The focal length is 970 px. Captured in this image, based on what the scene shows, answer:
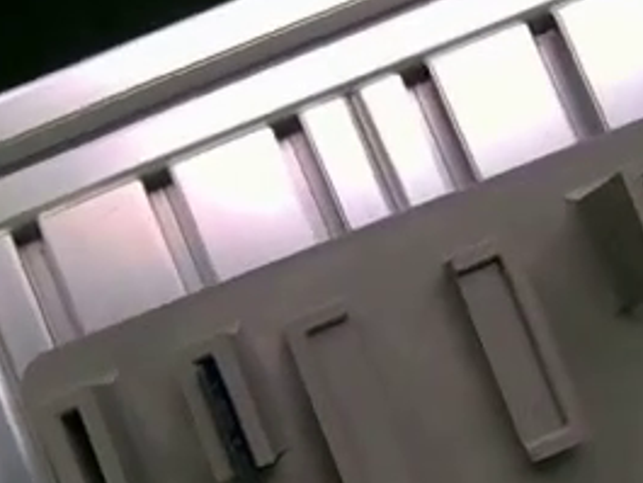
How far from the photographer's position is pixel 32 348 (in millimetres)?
266

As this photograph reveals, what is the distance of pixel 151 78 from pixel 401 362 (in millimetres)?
105

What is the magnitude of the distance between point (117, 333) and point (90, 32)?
875 mm

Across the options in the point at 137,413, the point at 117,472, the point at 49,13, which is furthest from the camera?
the point at 49,13

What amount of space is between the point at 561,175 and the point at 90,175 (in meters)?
0.13

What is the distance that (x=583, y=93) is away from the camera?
0.910 ft

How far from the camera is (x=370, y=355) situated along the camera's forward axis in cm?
25.8

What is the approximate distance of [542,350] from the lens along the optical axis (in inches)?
9.73

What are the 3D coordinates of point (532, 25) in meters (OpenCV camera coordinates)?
(0.061, -0.062, 0.281)

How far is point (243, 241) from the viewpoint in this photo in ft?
0.88

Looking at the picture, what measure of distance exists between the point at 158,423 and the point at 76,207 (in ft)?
0.21

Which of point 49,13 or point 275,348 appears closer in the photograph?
point 275,348

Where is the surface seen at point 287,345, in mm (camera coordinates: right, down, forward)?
(-9, 28, 259)

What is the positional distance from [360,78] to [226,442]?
10.9 cm

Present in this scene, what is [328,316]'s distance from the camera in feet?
0.82

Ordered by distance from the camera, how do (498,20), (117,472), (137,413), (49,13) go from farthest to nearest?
(49,13) > (498,20) > (137,413) > (117,472)

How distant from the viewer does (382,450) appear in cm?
24.7

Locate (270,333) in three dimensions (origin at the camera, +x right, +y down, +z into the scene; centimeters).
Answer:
(-1.4, 2.5, 26.0)

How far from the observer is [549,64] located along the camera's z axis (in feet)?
0.92

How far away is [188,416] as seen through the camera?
25.7cm

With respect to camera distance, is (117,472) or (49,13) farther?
(49,13)

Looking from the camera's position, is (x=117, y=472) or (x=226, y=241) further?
(x=226, y=241)

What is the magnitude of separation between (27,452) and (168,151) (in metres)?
0.09
